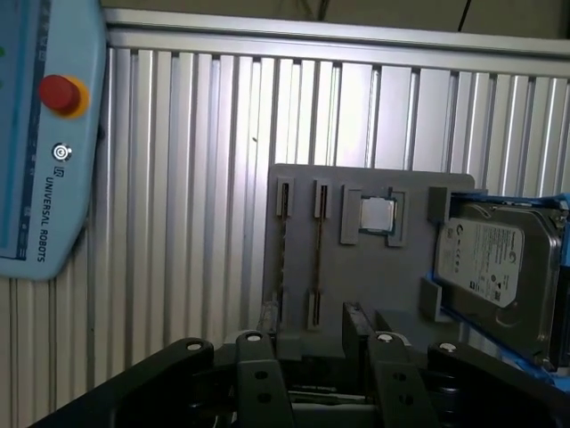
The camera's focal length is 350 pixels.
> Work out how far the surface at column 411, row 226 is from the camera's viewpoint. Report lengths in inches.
It's about 13.9 in away.
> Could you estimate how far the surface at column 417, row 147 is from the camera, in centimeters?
Its depth is about 35.4 cm.
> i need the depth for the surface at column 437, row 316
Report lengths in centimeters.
Its depth is about 32.4 cm.
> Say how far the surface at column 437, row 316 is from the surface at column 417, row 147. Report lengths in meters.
approx 0.166 m
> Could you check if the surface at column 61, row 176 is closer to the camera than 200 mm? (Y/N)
N
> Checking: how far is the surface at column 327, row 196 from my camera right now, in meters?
Estimated at 0.331 m.
